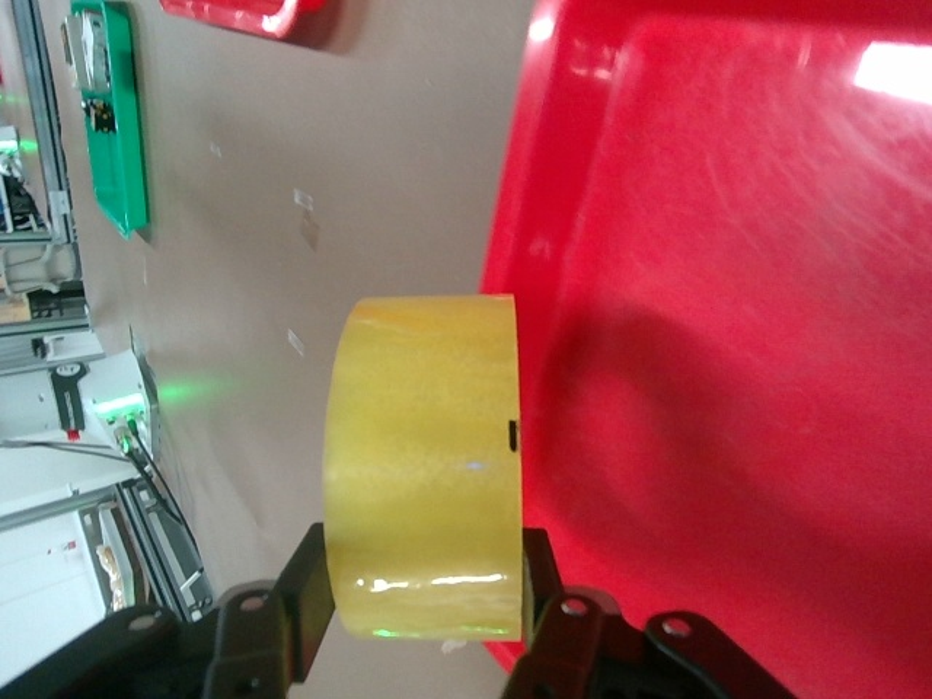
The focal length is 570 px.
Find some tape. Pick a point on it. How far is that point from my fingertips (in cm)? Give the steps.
Where the fingertips would meet: pixel (432, 556), depth ≈ 16.4 cm
Tape: pixel (424, 436), depth ≈ 13.6 cm
Ahead = object depth - fingertip depth = 13.6 - 16.4 = -2.8 cm
Right of the fingertips ≈ 0.0 cm
Down from the fingertips ≈ -3.9 cm
Total distance = sqrt(ahead^2 + right^2 + down^2) = sqrt((-2.8)^2 + 0.0^2 + (-3.9)^2) = 4.8 cm
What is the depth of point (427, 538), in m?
0.132
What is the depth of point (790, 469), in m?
0.195
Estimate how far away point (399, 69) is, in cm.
32.5
